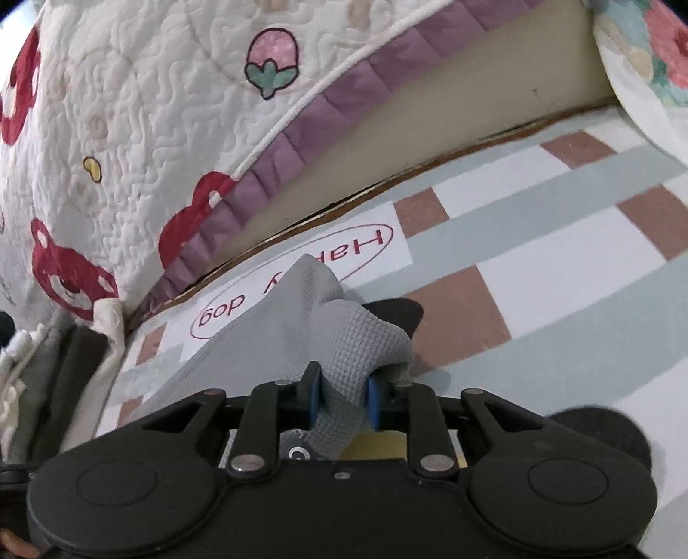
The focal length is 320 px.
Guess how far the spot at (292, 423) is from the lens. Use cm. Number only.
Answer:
8.8
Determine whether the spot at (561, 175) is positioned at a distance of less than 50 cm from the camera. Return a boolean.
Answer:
true
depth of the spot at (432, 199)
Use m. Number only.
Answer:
0.303
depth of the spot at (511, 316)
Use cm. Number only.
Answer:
18.7
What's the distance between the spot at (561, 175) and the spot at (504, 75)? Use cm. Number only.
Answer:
14.0
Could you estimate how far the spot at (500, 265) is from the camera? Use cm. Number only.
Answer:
21.5
